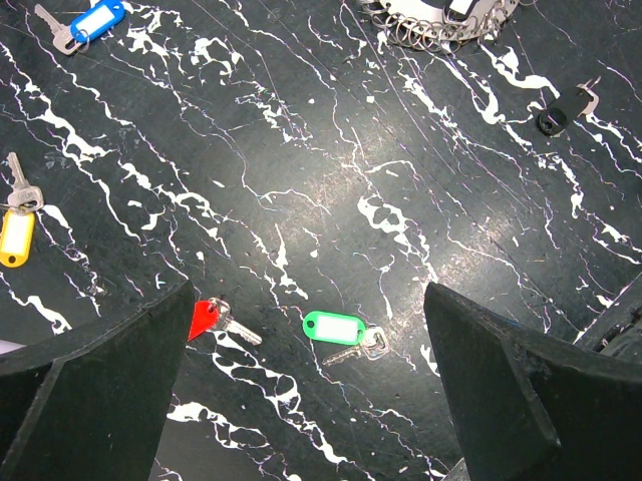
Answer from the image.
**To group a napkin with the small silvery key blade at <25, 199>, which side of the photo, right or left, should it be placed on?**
left

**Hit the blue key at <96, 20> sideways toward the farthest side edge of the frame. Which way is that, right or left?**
right

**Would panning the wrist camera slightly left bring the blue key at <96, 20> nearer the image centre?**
yes

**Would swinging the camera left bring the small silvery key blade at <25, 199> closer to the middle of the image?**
yes

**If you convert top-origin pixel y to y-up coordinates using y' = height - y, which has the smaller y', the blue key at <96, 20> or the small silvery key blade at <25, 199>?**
the small silvery key blade

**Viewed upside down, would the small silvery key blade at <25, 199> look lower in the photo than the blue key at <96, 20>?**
no

